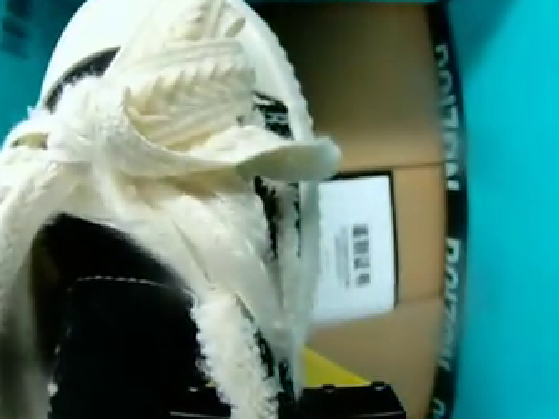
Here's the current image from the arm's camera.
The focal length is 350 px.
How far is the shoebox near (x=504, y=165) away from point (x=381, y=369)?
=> 7.6 inches
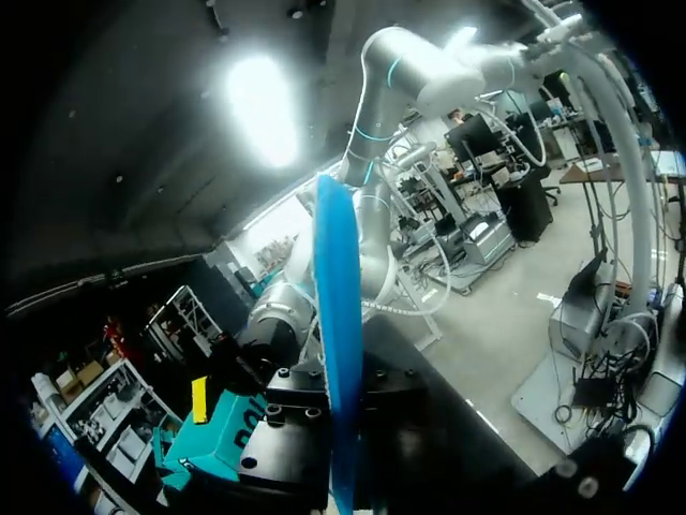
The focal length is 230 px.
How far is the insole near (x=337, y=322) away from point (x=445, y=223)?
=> 88.7 inches
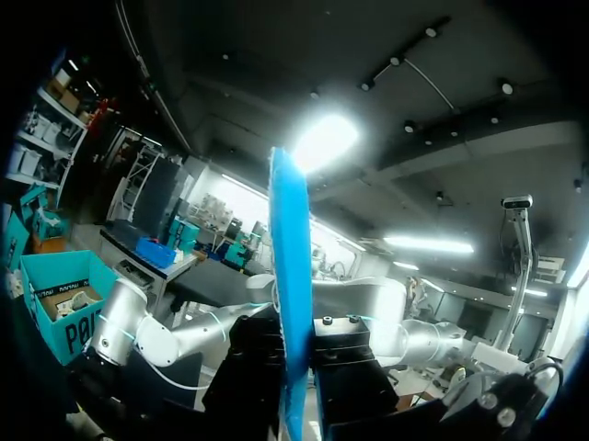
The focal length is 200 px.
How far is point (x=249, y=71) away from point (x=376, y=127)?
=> 73.1 inches
